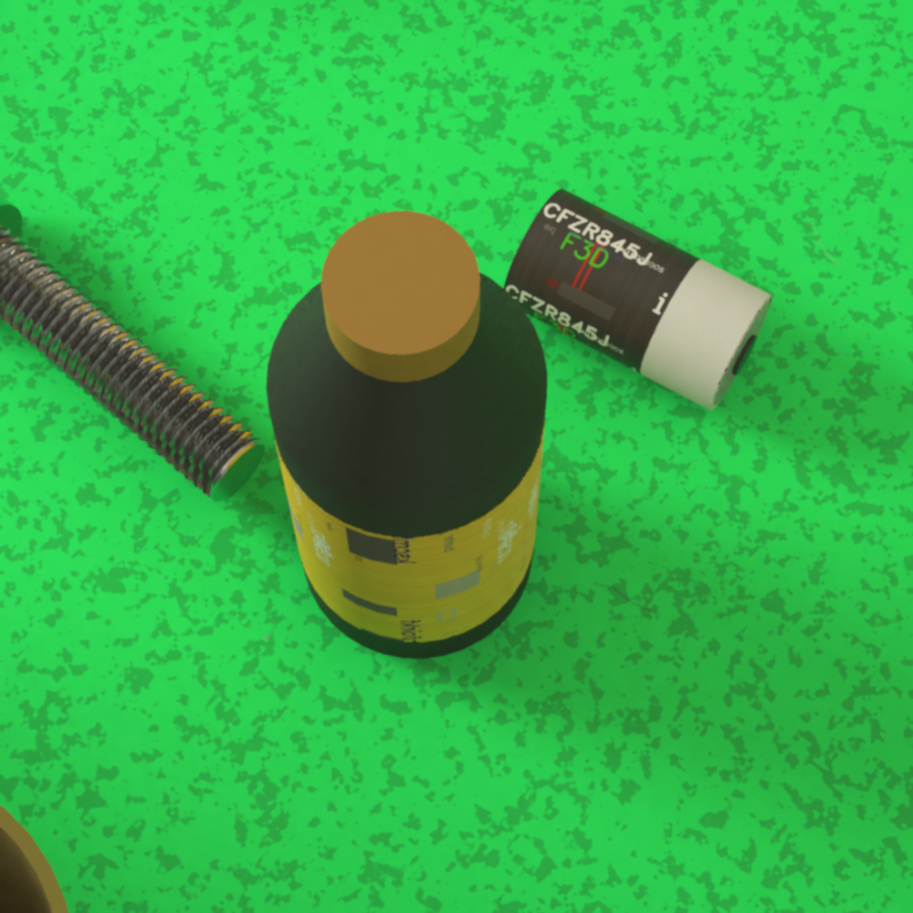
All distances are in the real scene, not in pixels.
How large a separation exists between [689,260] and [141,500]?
15.2 cm

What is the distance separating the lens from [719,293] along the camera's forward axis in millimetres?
553

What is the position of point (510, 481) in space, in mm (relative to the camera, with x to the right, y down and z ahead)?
(11, 5, 463)

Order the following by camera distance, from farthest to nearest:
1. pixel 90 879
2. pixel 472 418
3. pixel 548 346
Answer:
pixel 548 346
pixel 90 879
pixel 472 418

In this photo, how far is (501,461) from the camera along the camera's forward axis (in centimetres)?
45.3

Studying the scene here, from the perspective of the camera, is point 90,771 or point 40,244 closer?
point 90,771

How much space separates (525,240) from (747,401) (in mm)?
73

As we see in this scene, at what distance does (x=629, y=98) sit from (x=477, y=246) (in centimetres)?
6.2

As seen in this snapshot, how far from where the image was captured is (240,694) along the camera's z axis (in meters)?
0.550

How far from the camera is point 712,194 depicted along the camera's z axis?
599mm

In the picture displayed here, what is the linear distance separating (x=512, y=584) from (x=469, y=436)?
0.098 m

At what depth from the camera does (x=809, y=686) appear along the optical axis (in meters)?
0.550

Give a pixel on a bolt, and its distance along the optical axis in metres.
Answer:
[120, 370], 0.555 metres

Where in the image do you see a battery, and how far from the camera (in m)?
(636, 298), 0.553 m

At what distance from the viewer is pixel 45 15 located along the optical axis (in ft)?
2.035

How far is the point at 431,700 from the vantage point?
1.801 feet

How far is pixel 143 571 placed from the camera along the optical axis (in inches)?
22.10

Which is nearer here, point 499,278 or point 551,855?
point 551,855

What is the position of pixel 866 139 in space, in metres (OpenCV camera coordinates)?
(0.112, -0.086, 0.605)
